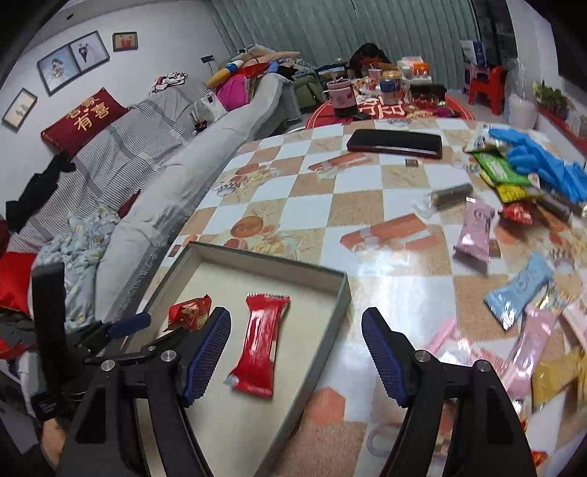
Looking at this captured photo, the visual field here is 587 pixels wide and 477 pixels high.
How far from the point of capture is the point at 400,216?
9.08 inches

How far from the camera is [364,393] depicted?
0.456ft

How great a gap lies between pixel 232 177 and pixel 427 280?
384 mm

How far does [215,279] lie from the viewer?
25.6 cm

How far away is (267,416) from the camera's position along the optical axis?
145mm

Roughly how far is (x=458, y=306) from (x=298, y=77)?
239.0cm

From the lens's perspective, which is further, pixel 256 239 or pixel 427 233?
pixel 256 239

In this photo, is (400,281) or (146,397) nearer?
(146,397)

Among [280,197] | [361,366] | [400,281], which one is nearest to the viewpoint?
[361,366]

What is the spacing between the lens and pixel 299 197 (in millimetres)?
310

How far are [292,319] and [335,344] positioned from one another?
4.5 centimetres

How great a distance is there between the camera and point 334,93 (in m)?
0.682

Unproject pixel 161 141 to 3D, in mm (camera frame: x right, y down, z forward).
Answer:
(-988, -811, 1308)

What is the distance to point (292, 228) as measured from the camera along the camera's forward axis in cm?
27.5

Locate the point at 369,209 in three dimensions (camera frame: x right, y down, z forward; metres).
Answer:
(0.086, -0.049, 0.252)

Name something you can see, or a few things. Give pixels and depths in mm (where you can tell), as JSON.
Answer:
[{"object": "long bar", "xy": [260, 348], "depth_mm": 175}, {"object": "blue glove", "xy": [543, 161]}, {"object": "black case", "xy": [394, 142], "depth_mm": 315}]

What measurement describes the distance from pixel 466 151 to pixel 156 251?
1038 mm

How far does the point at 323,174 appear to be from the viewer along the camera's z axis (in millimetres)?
327
